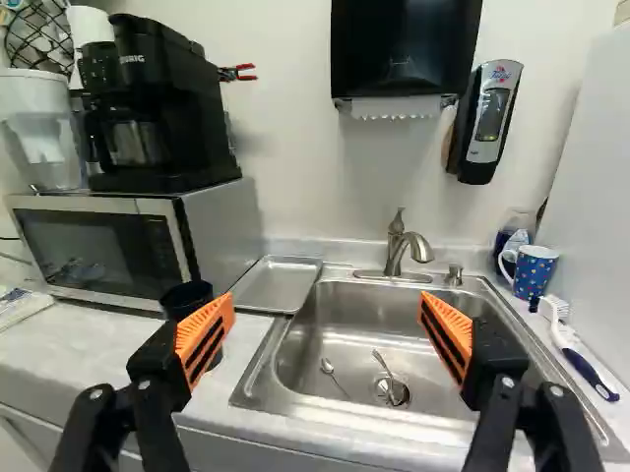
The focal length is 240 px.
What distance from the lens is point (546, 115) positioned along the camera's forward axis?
2.070ft

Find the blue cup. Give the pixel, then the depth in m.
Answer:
(535, 269), 0.622 m

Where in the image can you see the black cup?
(186,298)

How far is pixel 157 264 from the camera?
51.4 cm

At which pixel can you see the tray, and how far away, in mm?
[280,287], 713 mm

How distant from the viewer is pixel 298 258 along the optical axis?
2.844 ft

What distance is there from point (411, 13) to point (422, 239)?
44.7cm

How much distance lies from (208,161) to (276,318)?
0.434 m

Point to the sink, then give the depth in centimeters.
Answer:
[358, 314], 75.2 centimeters

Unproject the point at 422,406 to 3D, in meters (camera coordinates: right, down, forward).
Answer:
(0.183, 0.296, 0.434)

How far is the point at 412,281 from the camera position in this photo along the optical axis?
73.2 cm

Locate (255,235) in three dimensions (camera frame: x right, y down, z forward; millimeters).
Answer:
(-241, -40, 823)

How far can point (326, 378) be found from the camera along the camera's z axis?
49.6 cm

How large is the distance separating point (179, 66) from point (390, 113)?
461mm

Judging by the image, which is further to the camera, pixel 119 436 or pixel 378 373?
pixel 378 373

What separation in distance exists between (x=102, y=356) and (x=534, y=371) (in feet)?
2.936

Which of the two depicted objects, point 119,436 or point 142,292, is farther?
point 142,292

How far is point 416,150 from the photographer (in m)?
0.724

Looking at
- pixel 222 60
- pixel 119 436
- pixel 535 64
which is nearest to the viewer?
pixel 119 436

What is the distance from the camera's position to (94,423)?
0.288 ft

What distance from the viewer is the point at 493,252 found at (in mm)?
753
